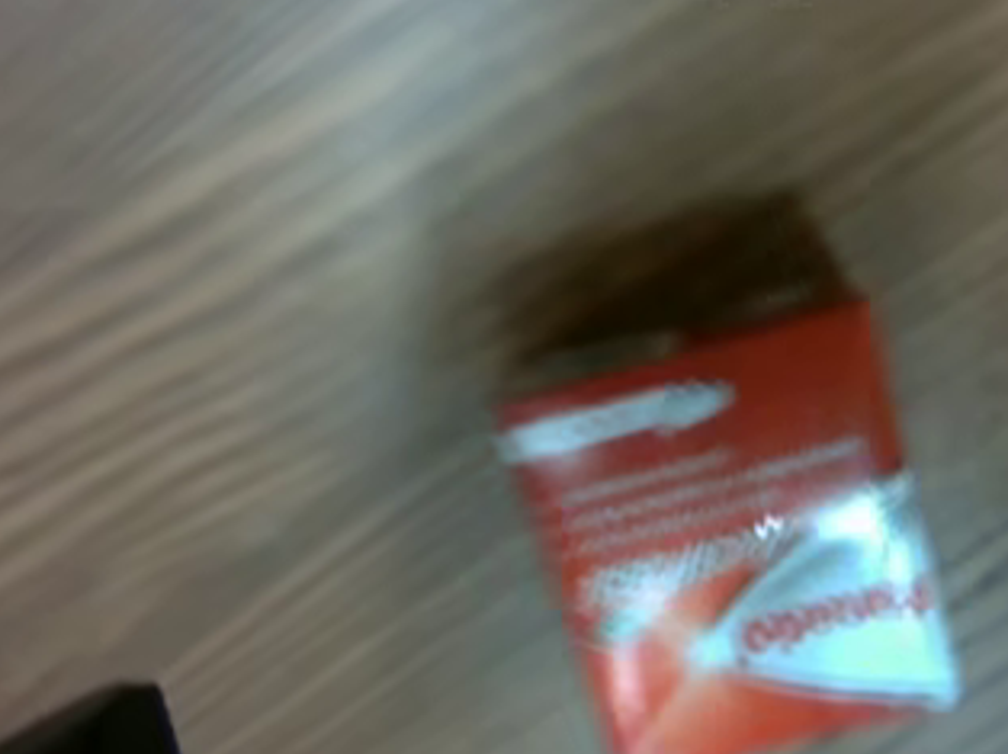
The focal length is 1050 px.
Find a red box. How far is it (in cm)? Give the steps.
Location: (711, 466)
Endpoints: (562, 597), (908, 499)
Span in the image = √((908 - 562)² + (597 - 499)²) = 360 px
Physical span ≈ 6.7 cm
Depth = focal length · physical span / span in the image = 1050 · 6.7 / 360 = 19.5 cm
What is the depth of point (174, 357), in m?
0.210
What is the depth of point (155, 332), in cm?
20.8
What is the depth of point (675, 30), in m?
0.197
